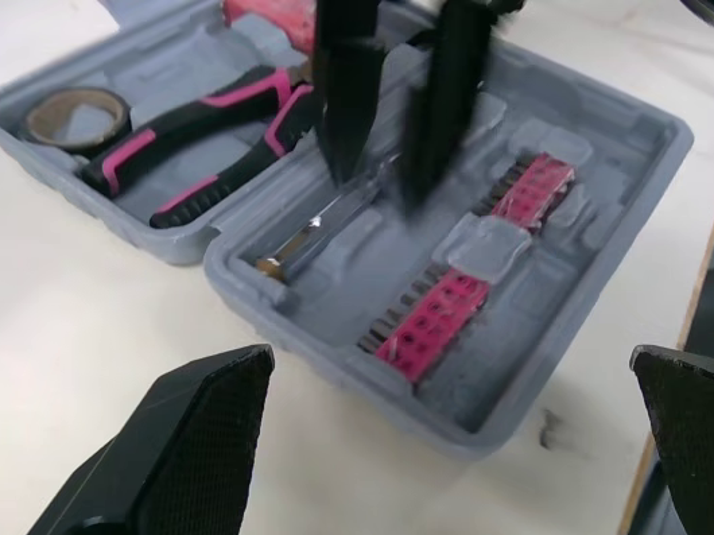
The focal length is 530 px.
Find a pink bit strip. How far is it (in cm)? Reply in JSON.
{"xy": [445, 305], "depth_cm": 18.2}
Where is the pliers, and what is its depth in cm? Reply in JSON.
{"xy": [205, 127], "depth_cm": 22.8}
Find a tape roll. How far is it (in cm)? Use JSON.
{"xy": [70, 116], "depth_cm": 22.7}
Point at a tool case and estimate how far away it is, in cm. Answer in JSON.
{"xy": [589, 290], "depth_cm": 19.1}
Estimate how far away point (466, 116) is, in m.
0.189
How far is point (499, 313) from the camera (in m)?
0.192
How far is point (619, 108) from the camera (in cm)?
25.4
